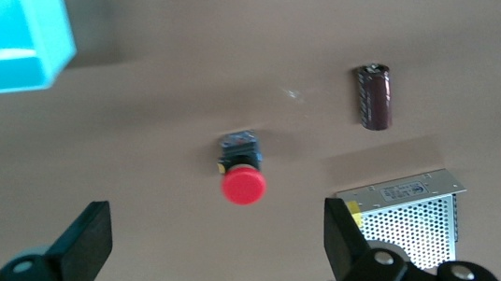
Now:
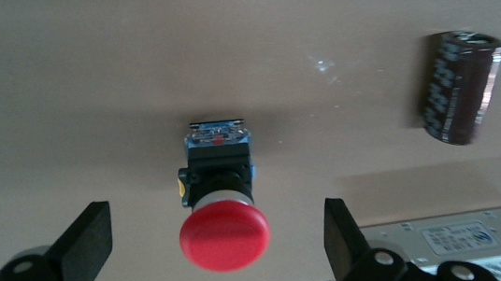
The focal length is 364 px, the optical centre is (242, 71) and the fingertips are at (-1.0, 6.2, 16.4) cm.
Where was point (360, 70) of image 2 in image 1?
[315, 94]
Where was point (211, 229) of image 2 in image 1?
[236, 182]
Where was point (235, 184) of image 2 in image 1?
[248, 161]
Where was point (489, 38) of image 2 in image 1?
[383, 67]
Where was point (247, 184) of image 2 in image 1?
[254, 161]
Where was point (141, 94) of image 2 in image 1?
[195, 122]
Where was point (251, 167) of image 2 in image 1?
[257, 154]
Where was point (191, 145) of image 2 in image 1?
[224, 145]
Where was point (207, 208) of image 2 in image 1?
[233, 172]
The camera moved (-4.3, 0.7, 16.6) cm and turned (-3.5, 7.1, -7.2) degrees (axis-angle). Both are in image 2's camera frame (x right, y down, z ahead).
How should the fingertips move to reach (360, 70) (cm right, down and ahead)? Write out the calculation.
In image 1: (315, 94)
Lens distortion: small
Without the rotation = (315, 94) rotated by (3.5, -7.1, 7.2) degrees = (267, 78)
Parallax in x = 267 - 360 = -93 px
Pixels from centre = 267 - 242 = 25 px
Depth = (focal length · move right - pixels from centre · move ahead) / parallax = (364 · (-4.3) - 25 · 16.6) / (-93) = (-1565.2 - 415) / (-93) = -1980.2 / (-93) = 21.3 cm
Right of the camera = (x - centre x) · depth / focal length = (360 - 242) · 21.3 / 364 = 6.9 cm
Down from the camera = (y - centre y) · depth / focal length = (70 - 71) · 21.3 / 364 = -0.1 cm
Offset = (right, down, depth) - fingertips = (6.9, -0.1, 21.3) - (-1.0, 6.2, 16.4) = (7.9, -6.3, 4.9) cm
Would closing now pinch that exact spot? no
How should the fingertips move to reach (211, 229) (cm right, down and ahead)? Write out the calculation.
In image 1: (236, 182)
Lens distortion: small
Without the rotation = (236, 182) rotated by (3.5, -7.1, 7.2) degrees = (179, 155)
Parallax in y = 155 - 229 = -74 px
Pixels from centre = 155 - 71 = 84 px
Depth = (focal length · move down - pixels from centre · move ahead) / parallax = (364 · 0.7 - 84 · 16.6) / (-74) = (254.8 - 1394.4) / (-74) = -1139.6 / (-74) = 15.4 cm
Right of the camera = (x - centre x) · depth / focal length = (211 - 242) · 15.4 / 364 = -1.3 cm
Down from the camera = (y - centre y) · depth / focal length = (229 - 71) · 15.4 / 364 = 6.7 cm
Offset = (right, down, depth) - fingertips = (-1.3, 6.7, 15.4) - (-1.0, 6.2, 16.4) = (-0.3, 0.5, -1.0) cm
Would closing now pinch that exact spot? yes
